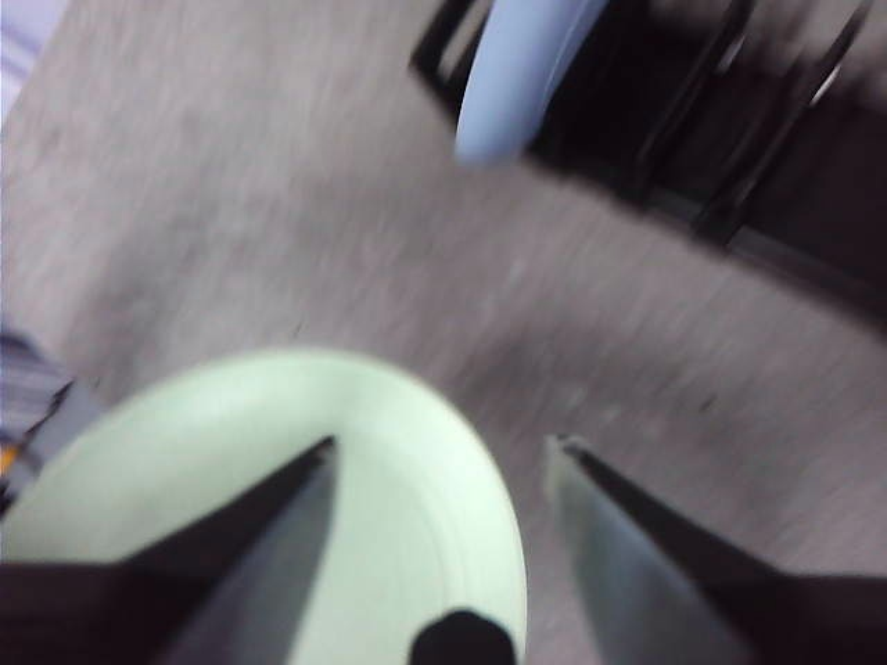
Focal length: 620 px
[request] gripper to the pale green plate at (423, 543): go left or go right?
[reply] My answer: left.
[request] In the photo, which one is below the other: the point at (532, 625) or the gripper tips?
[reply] In the photo, the point at (532, 625) is below the gripper tips.
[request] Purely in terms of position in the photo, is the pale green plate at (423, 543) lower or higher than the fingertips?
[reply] The pale green plate at (423, 543) is lower in the photo.
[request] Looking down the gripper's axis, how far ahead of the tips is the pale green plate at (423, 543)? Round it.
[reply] Around 4 in to go.
